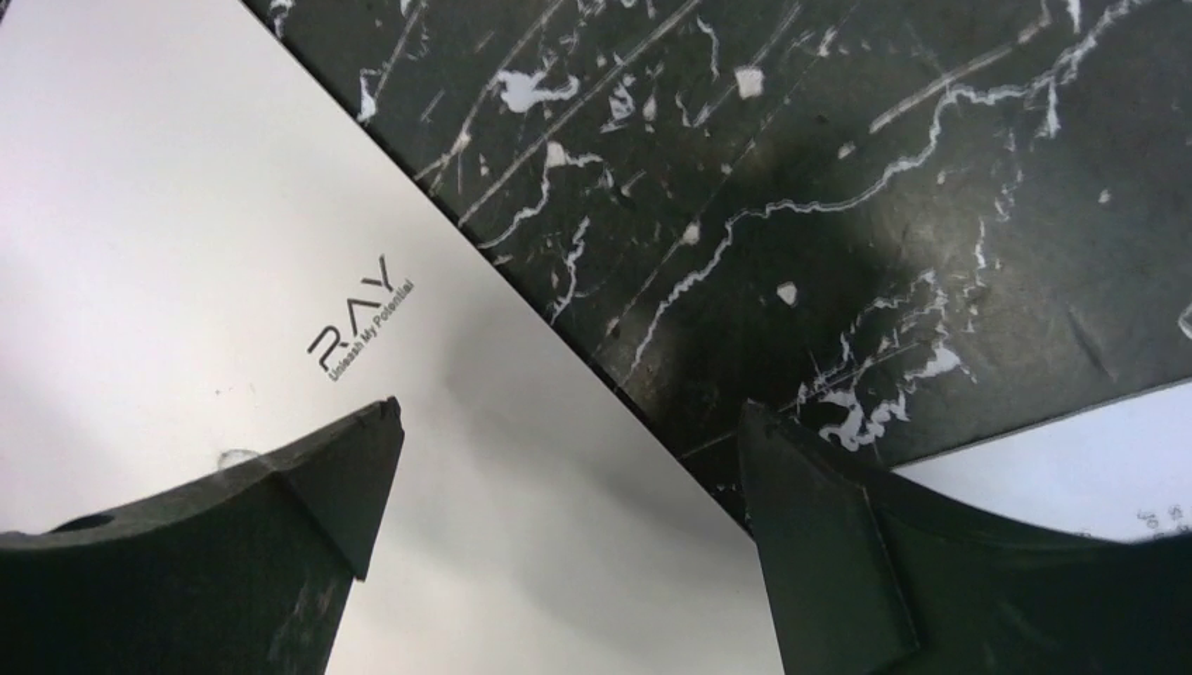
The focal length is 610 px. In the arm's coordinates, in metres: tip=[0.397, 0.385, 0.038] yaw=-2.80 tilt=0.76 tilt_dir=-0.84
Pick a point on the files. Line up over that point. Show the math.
Files: at (1083, 464)
Where the gripper would land: (586, 400)
Error right in the image: about 0.114 m
Error up in the image: about -0.005 m
Image right, in the arm's axes = (cos(yaw), sin(yaw)) = (cos(-2.80), sin(-2.80)) = (-0.942, -0.335)
Image up, in the arm's axes = (-sin(yaw), cos(yaw)) = (0.335, -0.942)
Move = error right * image right + error up * image up = 0.114 * (-0.942, -0.335) + (-0.005) * (0.335, -0.942) = (-0.109, -0.033) m
New position = tip + move = (0.397, 0.385) + (-0.109, -0.033) = (0.288, 0.352) m
Length of the move = sqrt((-0.109)^2 + (-0.033)^2) = 0.114 m
Lined up to begin with (within 0.02 m)? 0.114 >= 0.02, so no
